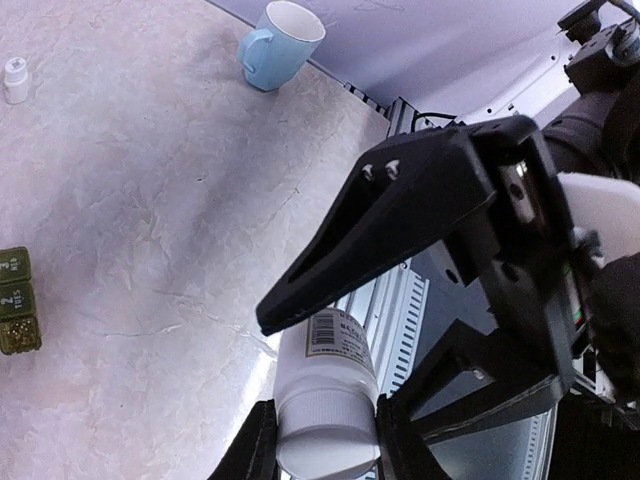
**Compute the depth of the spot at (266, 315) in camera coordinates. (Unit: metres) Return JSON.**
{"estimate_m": 0.102}

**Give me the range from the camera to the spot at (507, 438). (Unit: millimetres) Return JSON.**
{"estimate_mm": 469}

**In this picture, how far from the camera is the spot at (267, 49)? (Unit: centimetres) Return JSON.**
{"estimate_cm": 38.0}

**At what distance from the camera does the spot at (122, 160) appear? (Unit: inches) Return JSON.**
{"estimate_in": 12.8}

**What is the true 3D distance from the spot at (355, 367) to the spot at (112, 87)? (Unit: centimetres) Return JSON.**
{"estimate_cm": 42.0}

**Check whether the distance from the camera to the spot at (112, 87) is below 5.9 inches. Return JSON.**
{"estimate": false}

